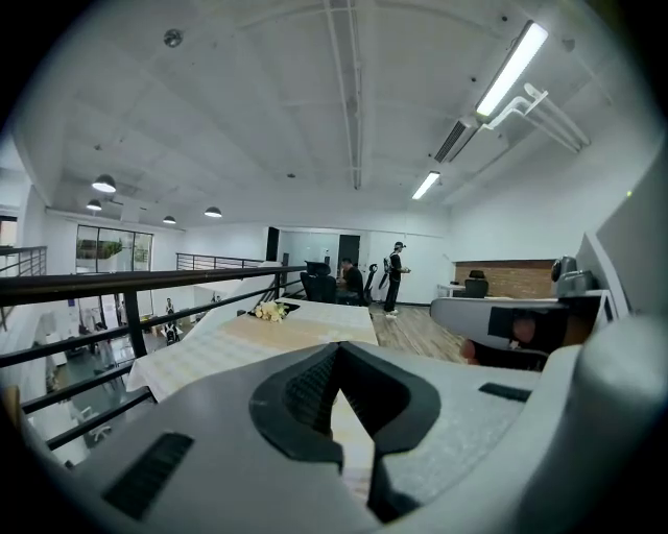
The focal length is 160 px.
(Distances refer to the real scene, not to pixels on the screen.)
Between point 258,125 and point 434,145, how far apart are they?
3.364 metres

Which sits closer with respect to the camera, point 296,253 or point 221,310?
point 221,310

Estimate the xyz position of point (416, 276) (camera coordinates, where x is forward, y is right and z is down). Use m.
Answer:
(4.334, 2.419, 0.343)

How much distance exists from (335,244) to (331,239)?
11.19 inches

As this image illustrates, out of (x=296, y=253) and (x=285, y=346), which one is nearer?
(x=285, y=346)

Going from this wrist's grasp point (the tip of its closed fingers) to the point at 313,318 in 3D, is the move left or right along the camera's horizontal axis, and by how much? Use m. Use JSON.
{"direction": "left", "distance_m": 0.145}

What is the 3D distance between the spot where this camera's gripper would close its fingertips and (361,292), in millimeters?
3005

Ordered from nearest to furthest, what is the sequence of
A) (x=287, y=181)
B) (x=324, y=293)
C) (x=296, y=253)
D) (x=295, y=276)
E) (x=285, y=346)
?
(x=285, y=346), (x=324, y=293), (x=287, y=181), (x=295, y=276), (x=296, y=253)

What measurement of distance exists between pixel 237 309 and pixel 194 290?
4.272 metres

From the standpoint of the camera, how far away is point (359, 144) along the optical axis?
2549 millimetres

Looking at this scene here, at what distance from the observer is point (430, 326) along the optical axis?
2750mm

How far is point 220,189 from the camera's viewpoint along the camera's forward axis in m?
4.514

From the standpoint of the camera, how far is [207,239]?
5.306m

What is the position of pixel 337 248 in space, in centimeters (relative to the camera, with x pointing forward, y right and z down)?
(650.9, 11.9, -69.0)

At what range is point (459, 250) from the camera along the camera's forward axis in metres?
3.700

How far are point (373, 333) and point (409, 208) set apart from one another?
180.41 inches

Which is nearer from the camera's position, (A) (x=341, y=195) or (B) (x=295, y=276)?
(A) (x=341, y=195)

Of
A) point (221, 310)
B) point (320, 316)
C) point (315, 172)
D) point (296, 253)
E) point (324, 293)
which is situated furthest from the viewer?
point (296, 253)

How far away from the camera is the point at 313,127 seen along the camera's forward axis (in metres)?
2.393

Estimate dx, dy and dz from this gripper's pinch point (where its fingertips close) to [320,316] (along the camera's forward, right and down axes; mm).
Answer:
(934, -102, 297)

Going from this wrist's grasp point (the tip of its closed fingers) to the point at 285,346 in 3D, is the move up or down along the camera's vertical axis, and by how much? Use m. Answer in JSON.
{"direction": "down", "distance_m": 0.292}

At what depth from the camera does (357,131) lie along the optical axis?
2374 mm

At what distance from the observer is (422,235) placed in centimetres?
428.6

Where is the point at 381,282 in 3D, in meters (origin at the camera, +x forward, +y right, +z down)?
(4.292, 1.305, 0.472)

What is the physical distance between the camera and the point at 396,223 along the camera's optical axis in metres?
4.391

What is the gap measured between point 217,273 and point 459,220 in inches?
206.96

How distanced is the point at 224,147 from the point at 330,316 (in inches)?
170.94
